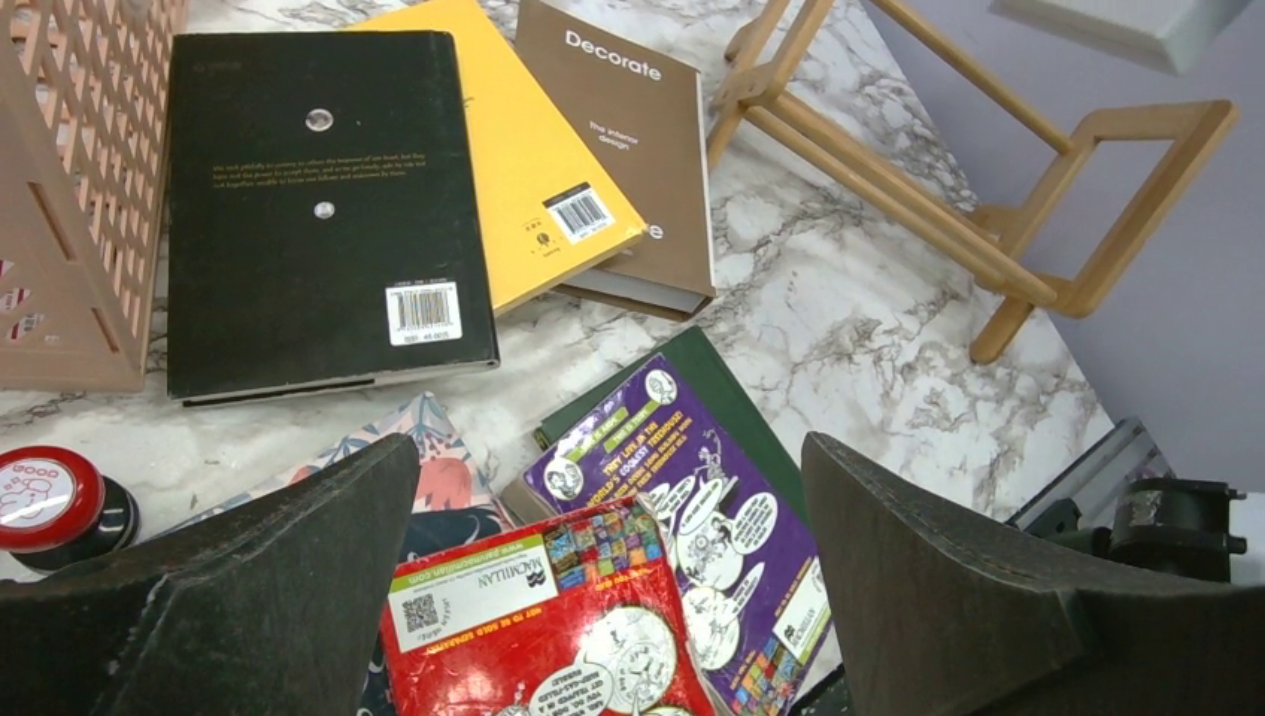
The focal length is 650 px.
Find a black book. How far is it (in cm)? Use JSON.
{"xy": [331, 299], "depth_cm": 32.2}
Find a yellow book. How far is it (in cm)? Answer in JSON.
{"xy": [560, 220], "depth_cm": 38.3}
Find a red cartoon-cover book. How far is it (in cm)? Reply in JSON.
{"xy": [533, 619], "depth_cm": 27.5}
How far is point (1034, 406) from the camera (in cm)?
66.2
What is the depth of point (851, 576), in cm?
11.4
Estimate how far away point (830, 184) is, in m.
0.640
